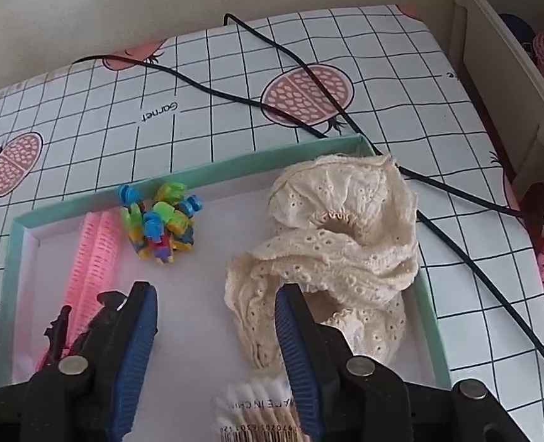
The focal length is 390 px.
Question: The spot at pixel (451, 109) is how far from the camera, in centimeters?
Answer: Close to 25.4 cm.

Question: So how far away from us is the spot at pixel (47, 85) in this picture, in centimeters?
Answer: Maybe 33.1 cm.

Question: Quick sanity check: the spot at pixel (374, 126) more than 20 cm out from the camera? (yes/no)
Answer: yes

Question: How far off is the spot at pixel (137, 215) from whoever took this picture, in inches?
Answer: Roughly 7.9 in.

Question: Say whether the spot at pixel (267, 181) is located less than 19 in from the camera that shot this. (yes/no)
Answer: yes

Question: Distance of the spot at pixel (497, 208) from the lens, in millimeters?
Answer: Close to 207 mm.

